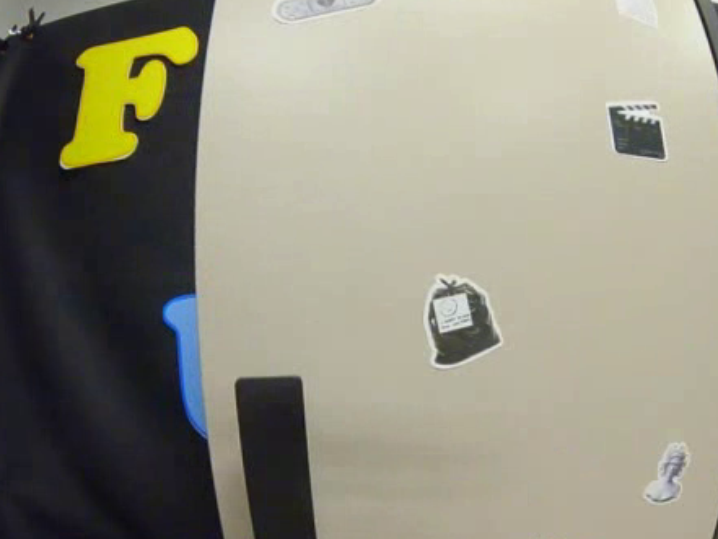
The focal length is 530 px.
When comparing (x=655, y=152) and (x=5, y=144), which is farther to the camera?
(x=5, y=144)

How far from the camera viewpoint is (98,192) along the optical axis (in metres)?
0.845

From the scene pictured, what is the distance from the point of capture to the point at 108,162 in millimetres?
849

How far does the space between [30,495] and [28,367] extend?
277 mm

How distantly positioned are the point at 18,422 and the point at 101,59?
0.784 m

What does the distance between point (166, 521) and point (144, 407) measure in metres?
0.234

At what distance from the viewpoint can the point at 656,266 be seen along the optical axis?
292 millimetres

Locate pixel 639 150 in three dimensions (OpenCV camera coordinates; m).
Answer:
(0.172, -0.091, 0.296)

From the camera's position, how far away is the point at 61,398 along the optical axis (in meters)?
0.803

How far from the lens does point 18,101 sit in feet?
2.904

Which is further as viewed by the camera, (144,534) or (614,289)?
(144,534)

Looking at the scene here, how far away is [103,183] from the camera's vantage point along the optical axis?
84.6 cm

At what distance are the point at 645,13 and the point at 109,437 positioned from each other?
95.7 centimetres

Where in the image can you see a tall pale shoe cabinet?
[479,344]

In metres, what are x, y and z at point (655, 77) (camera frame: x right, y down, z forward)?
(0.193, -0.157, 0.300)

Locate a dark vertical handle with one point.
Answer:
[279,490]

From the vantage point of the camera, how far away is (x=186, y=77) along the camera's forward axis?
84.8 cm

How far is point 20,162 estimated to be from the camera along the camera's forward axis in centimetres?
86.6

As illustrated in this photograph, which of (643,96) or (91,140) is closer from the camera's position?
(643,96)
